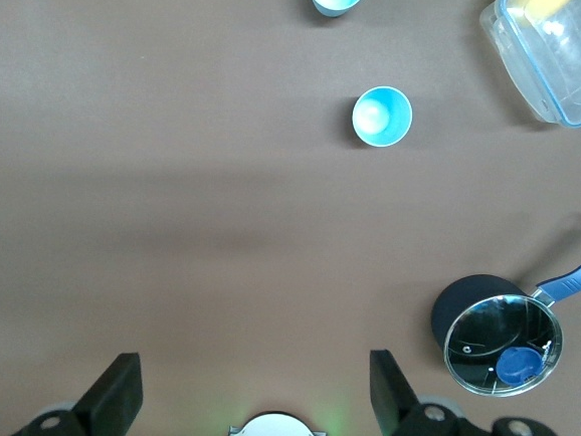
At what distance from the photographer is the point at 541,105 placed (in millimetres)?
551

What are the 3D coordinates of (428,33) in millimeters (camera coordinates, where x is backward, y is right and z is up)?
(-553, 197, 264)

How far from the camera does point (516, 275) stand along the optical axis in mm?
640

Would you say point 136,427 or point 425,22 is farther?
point 136,427

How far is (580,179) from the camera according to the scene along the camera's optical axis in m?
0.594

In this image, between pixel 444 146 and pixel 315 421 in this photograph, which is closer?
pixel 444 146

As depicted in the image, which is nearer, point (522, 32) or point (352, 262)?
point (522, 32)

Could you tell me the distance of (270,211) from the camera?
62.9cm

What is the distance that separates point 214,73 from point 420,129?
0.320m

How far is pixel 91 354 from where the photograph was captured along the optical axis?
2.350 feet

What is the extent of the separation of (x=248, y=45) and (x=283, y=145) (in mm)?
154

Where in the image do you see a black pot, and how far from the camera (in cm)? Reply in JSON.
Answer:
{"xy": [461, 308], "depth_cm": 57.9}

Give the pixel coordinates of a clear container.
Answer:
[522,42]

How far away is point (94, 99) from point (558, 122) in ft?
2.237

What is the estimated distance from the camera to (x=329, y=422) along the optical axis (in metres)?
0.734

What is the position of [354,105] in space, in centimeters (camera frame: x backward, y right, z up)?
(-58.2, 9.5, 16.8)

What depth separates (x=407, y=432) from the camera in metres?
0.098

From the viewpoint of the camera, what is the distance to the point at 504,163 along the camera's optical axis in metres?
0.594
